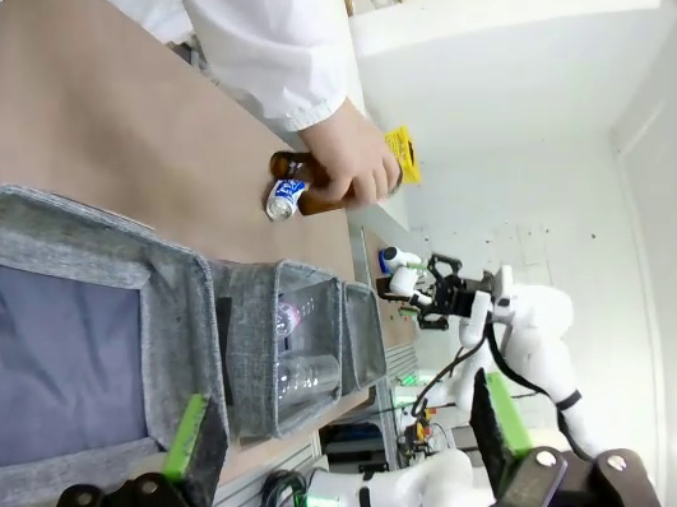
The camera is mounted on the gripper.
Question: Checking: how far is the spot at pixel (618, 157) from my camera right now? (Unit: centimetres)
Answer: 304.2

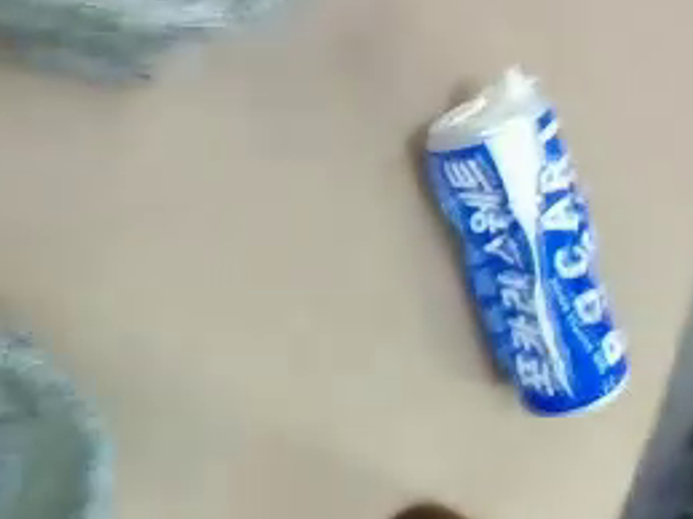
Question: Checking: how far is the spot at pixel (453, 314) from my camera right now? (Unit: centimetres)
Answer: 40.8

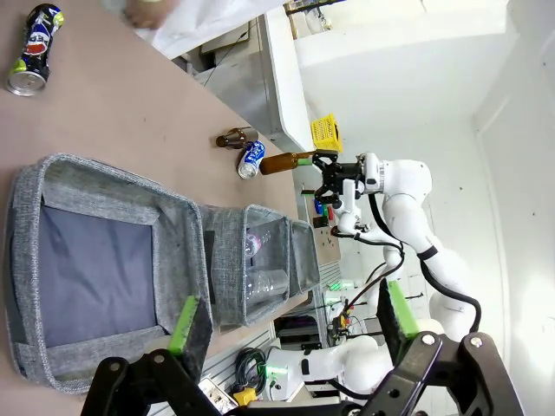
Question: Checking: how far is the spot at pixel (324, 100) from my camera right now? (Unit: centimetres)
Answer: 268.8

